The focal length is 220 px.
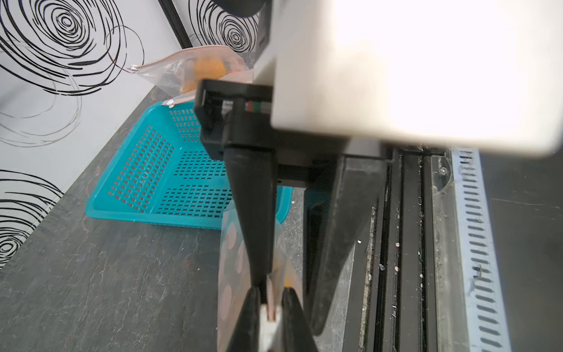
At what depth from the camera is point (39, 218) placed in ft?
1.662

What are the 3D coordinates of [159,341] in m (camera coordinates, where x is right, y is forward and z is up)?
(-0.182, 0.321, -0.231)

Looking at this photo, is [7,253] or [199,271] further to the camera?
[7,253]

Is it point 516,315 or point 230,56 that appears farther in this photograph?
point 230,56

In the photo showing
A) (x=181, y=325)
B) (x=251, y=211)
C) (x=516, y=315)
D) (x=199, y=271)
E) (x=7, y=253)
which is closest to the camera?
(x=251, y=211)

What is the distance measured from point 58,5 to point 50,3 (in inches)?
0.64

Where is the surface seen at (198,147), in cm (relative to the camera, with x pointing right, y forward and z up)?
(-20.3, 53.1, 6.3)

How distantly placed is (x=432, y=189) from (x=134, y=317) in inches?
20.43

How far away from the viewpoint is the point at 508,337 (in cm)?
26.2

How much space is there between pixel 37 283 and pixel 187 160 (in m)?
0.365

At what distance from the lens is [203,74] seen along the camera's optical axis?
547mm

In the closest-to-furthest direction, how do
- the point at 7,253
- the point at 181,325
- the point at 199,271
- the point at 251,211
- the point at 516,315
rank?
1. the point at 251,211
2. the point at 516,315
3. the point at 181,325
4. the point at 199,271
5. the point at 7,253

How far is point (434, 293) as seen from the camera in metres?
0.297

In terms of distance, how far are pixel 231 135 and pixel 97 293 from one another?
474 mm

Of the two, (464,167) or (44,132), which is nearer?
(464,167)

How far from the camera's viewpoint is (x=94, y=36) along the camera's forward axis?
0.575 meters

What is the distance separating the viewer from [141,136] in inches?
17.87

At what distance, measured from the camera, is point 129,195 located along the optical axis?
1.368 feet

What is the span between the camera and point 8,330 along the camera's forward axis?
0.373 metres

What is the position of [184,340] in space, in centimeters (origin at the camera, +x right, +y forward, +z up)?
(-14.2, 31.6, -22.5)

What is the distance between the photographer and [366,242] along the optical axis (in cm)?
35.1

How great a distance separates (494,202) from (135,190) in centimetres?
61.0

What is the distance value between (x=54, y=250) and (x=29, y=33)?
1.463ft
